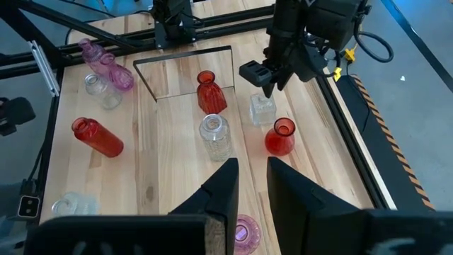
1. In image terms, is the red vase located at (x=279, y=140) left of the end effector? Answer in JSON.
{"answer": false}
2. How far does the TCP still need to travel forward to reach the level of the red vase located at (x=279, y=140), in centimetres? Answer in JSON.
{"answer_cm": 34.6}
